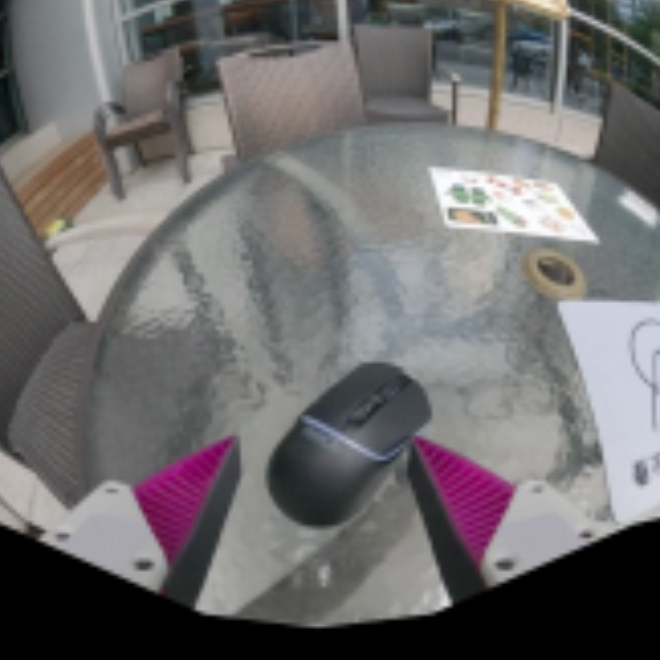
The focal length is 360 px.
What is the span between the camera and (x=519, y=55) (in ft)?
6.08

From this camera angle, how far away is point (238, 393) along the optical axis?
250mm

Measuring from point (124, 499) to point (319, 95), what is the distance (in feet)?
4.19

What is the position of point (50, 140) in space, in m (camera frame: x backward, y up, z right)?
(-1.947, 1.547, -2.357)

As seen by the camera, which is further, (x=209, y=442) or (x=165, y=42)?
(x=165, y=42)

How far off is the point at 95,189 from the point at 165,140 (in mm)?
709

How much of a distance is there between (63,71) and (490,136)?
3.12 metres

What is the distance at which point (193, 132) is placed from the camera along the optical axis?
244.8 centimetres

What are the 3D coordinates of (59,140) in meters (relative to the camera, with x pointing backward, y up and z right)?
(-2.038, 1.583, -2.336)

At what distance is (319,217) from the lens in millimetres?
386

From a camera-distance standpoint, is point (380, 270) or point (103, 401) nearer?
point (103, 401)

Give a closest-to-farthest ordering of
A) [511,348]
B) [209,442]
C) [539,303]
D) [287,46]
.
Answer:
[209,442]
[511,348]
[539,303]
[287,46]

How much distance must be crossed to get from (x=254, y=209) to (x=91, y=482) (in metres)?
0.34

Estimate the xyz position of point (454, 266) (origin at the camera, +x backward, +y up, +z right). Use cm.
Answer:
(-32.2, 5.9, 11.9)

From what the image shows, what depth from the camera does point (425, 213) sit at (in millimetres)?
381

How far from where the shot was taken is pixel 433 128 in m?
0.57

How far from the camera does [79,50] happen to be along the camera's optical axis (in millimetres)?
1483

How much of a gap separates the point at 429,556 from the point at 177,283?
320mm

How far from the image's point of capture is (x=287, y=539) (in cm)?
18.2

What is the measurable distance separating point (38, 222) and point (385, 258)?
8.374 feet

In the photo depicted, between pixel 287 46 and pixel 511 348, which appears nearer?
pixel 511 348

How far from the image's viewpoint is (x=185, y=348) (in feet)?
0.91

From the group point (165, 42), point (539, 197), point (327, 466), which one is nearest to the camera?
point (327, 466)
